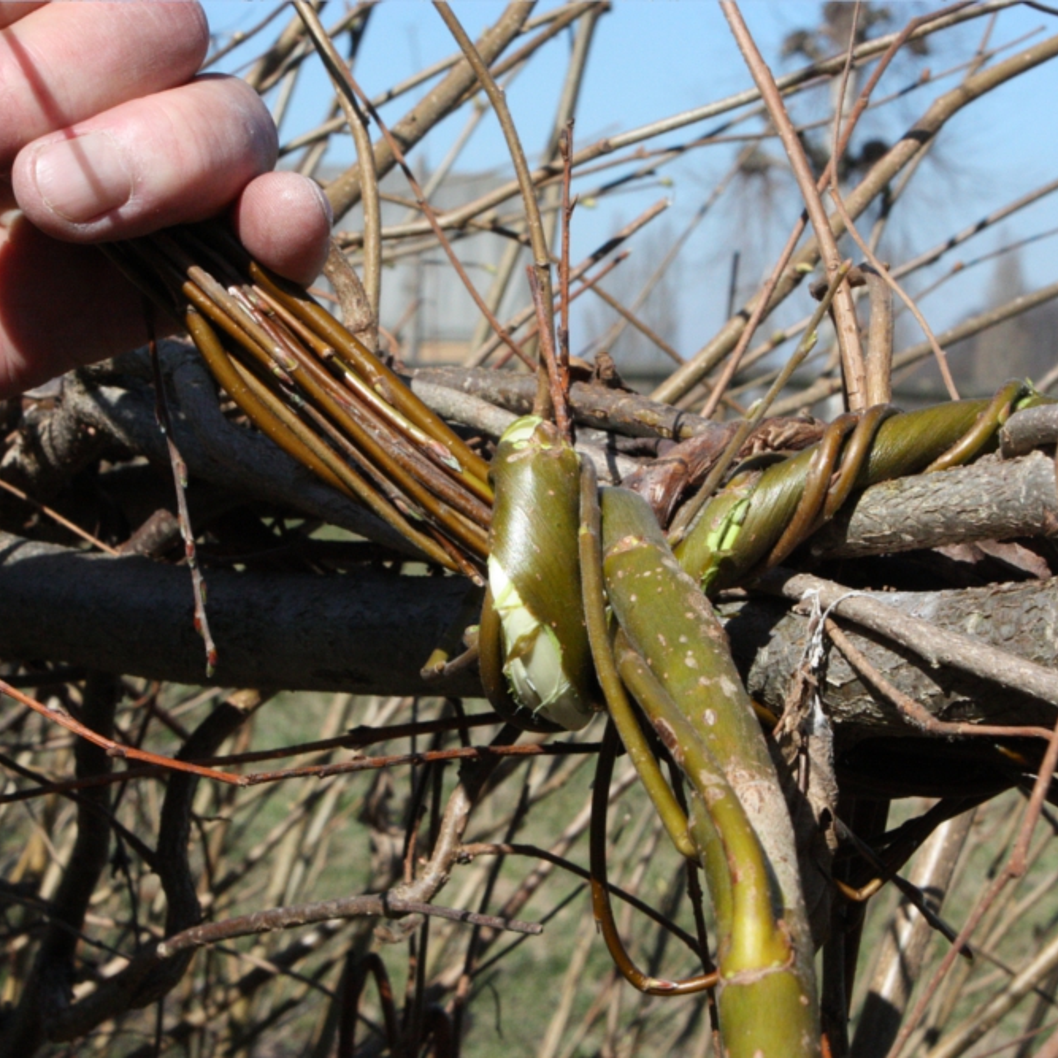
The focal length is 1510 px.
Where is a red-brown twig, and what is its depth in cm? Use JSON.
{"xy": [23, 697], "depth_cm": 21.4}
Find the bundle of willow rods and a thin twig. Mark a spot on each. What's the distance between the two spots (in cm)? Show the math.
Bundle of willow rods: pixel (319, 391), depth ≈ 18.6 cm
Thin twig: pixel (181, 509), depth ≈ 20.7 cm
Gap across the image ≈ 2.6 cm
Depth gap = 20.7 - 18.6 = 2.1 cm
Distance = √(gap across the image² + depth gap²) = √(2.6² + 2.1²) = 3.3 cm
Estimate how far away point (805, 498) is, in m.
0.169
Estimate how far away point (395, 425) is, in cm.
18.3
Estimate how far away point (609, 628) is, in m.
0.163
